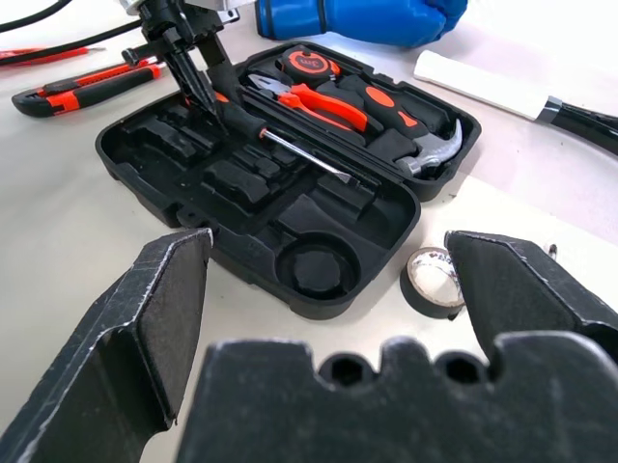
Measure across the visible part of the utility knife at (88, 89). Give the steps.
True span ~ 2.9 cm
Edges: (84, 74), (92, 104)
Span in pixels = sqrt((92 - 84)**2 + (104 - 74)**2) = 31 px
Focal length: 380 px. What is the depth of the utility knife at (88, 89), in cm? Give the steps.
Depth = focal length * true span / span in pixels = 380 * 2.9 / 31 = 35.5 cm
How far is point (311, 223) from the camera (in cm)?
27.7
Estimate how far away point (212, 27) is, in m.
0.293
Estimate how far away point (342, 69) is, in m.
0.415
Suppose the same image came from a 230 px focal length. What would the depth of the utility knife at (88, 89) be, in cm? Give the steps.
Depth = focal length * true span / span in pixels = 230 * 2.9 / 31 = 21.5 cm
